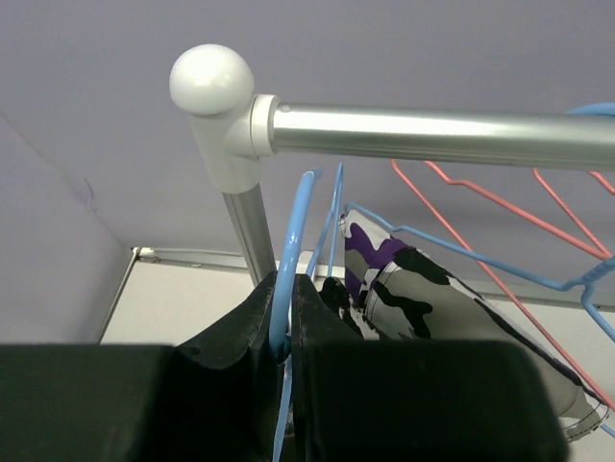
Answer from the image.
Quick check: how far is the white end ball near (210, 79) from the spot at pixel (213, 273)? Tell me briefly.
About 22 inches.

What's the z-distance of the rail near (432, 135) from the camera? Tell me briefly.
5 inches, roughly.

In this picture, how far from the camera is the patterned garment near (404, 289)? Answer in a sentence.
I'd estimate 13 inches.

What's the depth of the white end ball near (210, 79) in this frame? Tell me briefly.
About 5 inches from the camera.

What's the distance to the spot at pixel (81, 241) from the camera position? Tell me briefly.
Somewhere near 23 inches.

Which one is closer to the lens, the spot at pixel (348, 115) or the spot at pixel (94, 30), in this image? Tell me briefly.
Looks like the spot at pixel (348, 115).

